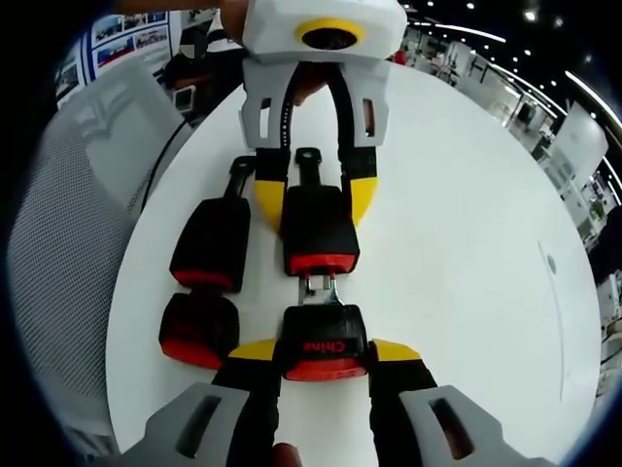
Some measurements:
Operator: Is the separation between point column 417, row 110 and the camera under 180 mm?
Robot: No
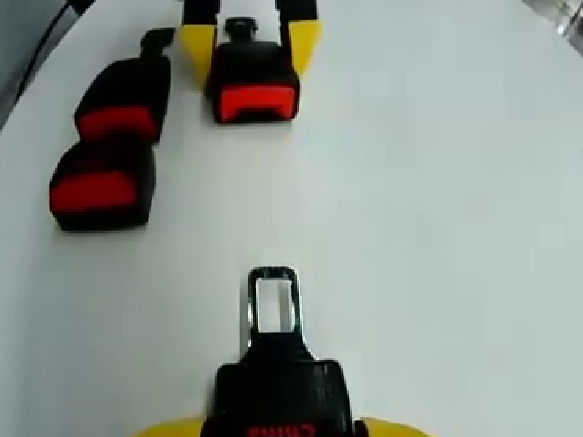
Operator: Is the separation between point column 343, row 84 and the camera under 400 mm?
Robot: Yes
